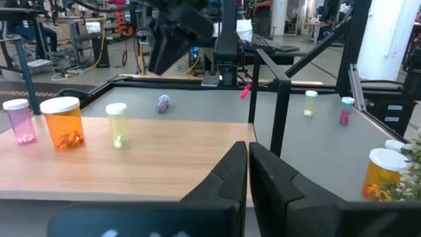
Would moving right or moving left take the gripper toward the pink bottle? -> left
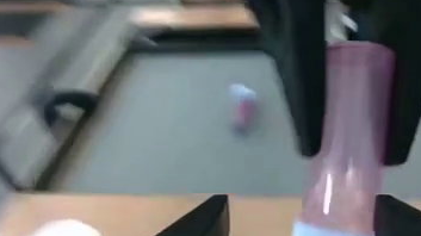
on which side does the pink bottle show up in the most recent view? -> right
